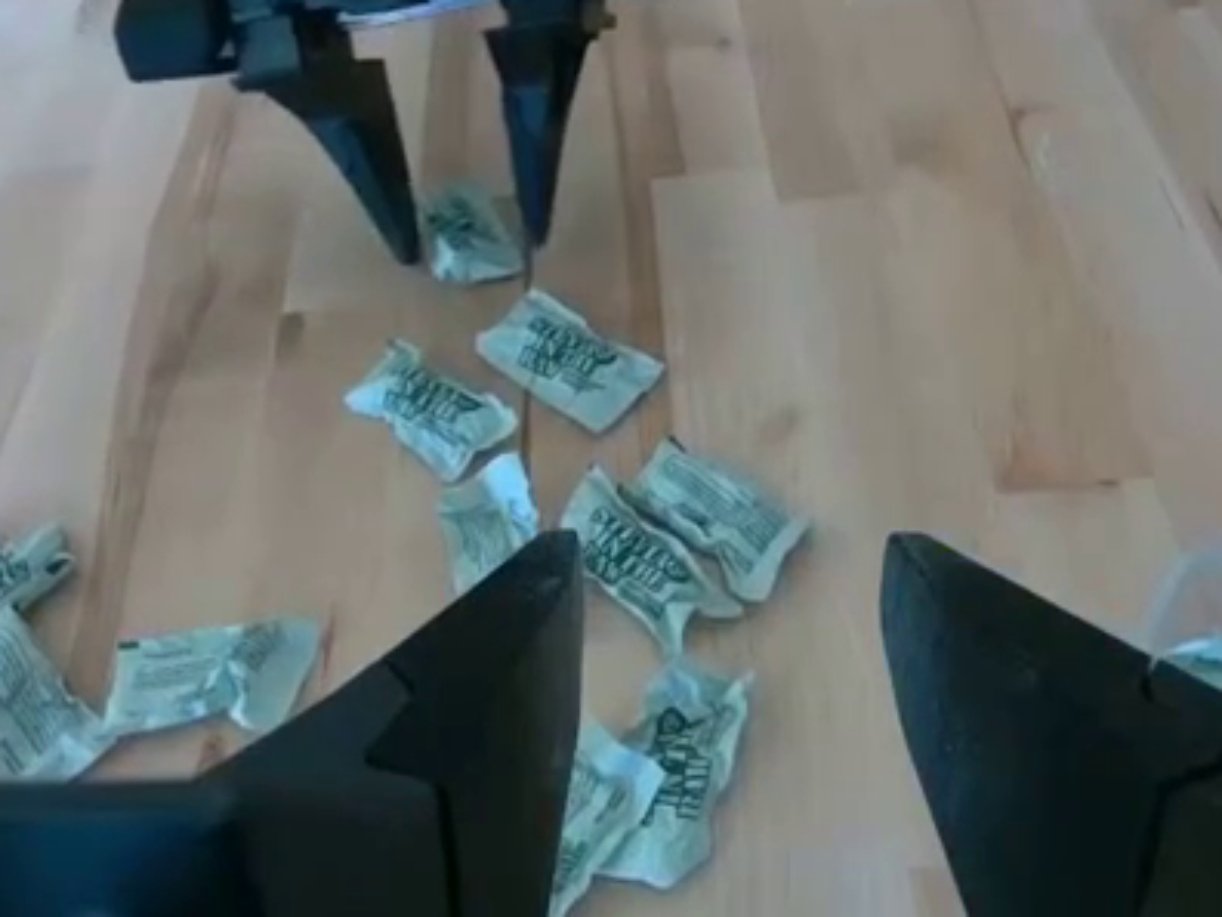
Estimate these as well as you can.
> Give me the width of the green-white paper packet near (590, 375), please. Round it.
3 cm.
